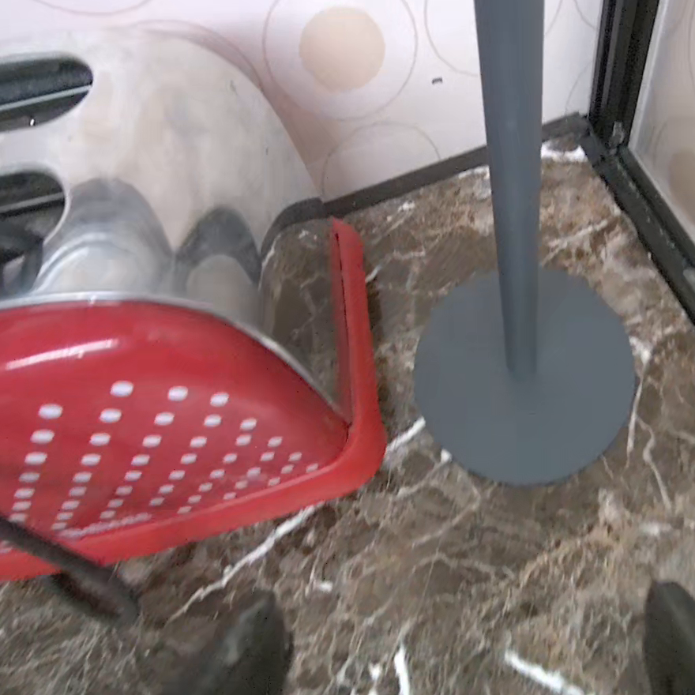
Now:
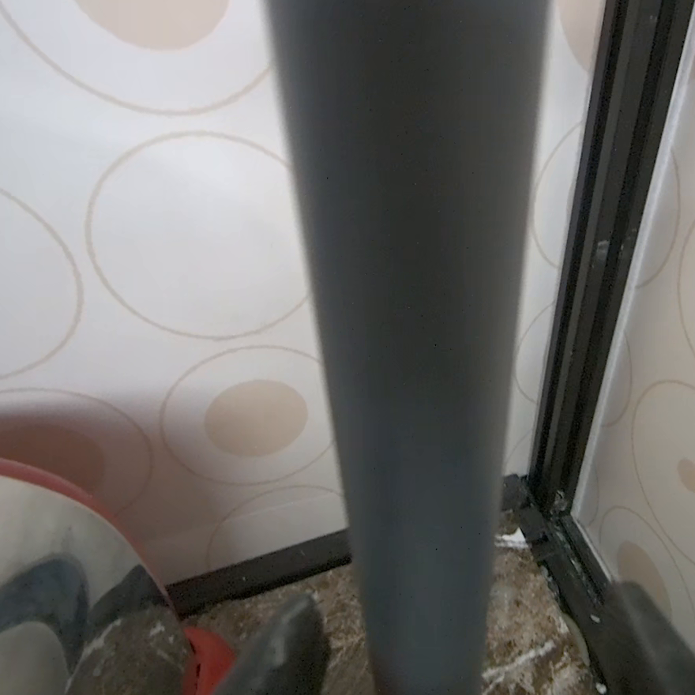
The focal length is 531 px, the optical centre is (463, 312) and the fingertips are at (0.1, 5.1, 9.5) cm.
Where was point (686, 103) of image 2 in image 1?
out of view
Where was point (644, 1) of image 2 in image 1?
out of view
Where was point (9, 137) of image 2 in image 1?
out of view
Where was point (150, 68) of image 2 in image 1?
out of view
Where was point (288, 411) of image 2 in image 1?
[367, 42]
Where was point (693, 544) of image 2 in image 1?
out of view
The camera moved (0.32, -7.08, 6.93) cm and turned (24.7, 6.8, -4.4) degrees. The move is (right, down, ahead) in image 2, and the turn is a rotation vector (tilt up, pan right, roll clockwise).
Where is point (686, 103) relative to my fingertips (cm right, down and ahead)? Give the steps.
Match in image 1: out of view, so can't triangulate
Estimated depth ≈ 26.4 cm
Right of the camera ≈ 11.1 cm
Down from the camera ≈ -9.7 cm
From the fingertips = (right, down, depth) - fingertips = (11.1, -9.7, 26.4) - (0.1, 5.1, 9.5) = (11.0, -14.8, 16.9) cm
Between the fingers? no
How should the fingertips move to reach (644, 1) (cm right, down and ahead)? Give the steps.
Match in image 1: out of view, so can't triangulate
Estimated depth ≈ 24.1 cm
Right of the camera ≈ 8.3 cm
Down from the camera ≈ -13.2 cm
From the fingertips = (right, down, depth) - fingertips = (8.3, -13.2, 24.1) - (0.1, 5.1, 9.5) = (8.2, -18.3, 14.6) cm
Between the fingers? no
